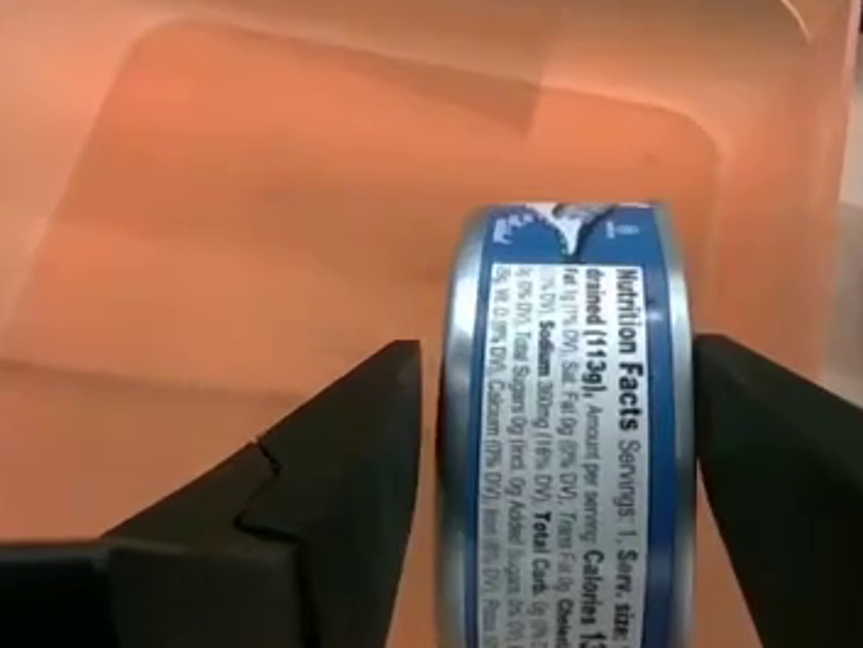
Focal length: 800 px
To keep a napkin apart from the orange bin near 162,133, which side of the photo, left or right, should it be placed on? right
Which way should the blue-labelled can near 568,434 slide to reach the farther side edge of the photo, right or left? left
